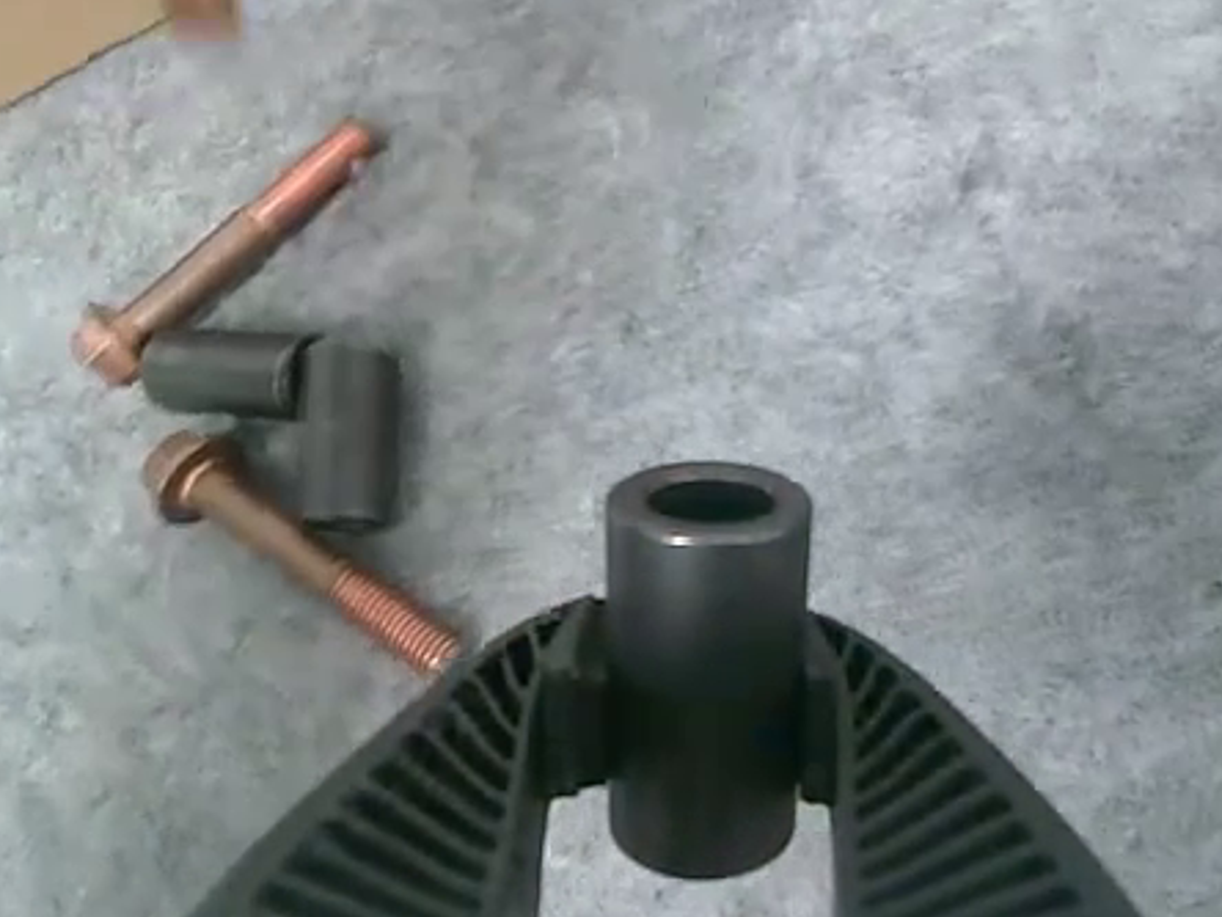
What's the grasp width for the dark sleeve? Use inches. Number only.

0.7

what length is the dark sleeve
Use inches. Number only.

1.6

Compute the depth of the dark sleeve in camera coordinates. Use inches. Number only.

4.4

